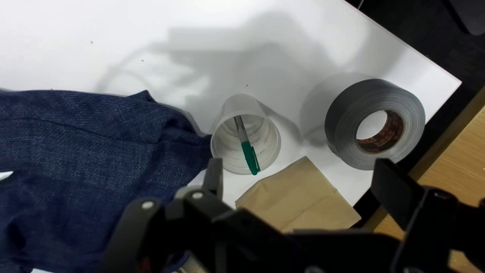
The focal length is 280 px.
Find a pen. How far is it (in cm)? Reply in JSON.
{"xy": [250, 155], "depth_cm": 38.8}
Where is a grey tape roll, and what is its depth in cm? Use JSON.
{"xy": [341, 125], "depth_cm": 43.1}
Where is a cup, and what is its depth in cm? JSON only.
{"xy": [242, 104], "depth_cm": 38.0}
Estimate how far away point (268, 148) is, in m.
0.399
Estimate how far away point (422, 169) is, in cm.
56.3
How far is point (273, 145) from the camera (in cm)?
38.7
